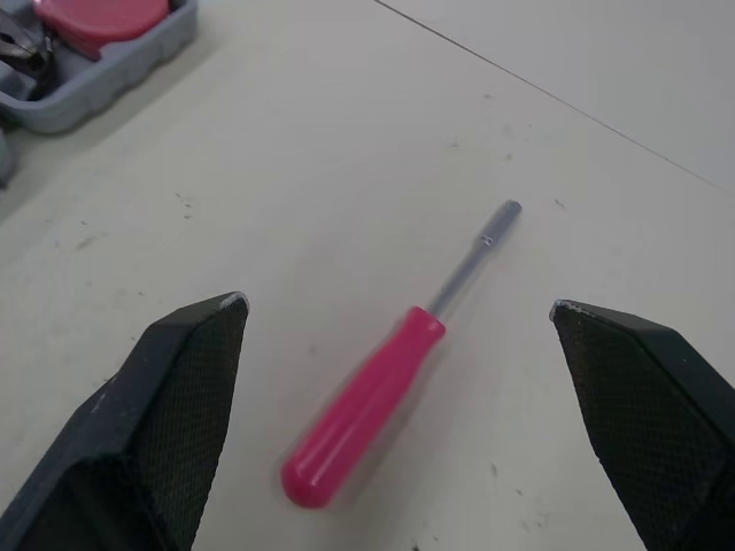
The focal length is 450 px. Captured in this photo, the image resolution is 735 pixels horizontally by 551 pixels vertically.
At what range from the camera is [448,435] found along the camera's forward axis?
0.180 metres

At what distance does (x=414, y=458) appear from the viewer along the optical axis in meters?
0.176

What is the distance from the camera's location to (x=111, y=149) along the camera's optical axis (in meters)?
0.218

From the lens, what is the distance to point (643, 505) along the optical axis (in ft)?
0.231

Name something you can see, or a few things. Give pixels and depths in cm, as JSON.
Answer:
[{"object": "screwdriver", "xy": [378, 397], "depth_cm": 17.1}]

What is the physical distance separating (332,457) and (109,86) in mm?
203

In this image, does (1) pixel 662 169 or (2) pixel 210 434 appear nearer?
(2) pixel 210 434

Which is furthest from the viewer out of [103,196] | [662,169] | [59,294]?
[662,169]

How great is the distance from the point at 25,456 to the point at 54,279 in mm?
69

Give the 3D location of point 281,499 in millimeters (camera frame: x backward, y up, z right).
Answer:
(-162, -79, -30)

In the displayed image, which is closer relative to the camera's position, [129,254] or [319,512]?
[319,512]

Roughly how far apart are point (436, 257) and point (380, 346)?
5.5 centimetres

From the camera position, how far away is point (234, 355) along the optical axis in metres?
0.094

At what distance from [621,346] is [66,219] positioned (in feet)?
0.717

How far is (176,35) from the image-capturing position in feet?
0.782

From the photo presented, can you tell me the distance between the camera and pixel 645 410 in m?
0.070

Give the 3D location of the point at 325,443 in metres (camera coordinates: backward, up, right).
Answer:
(-0.160, -0.058, -0.014)

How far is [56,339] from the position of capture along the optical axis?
0.582 feet
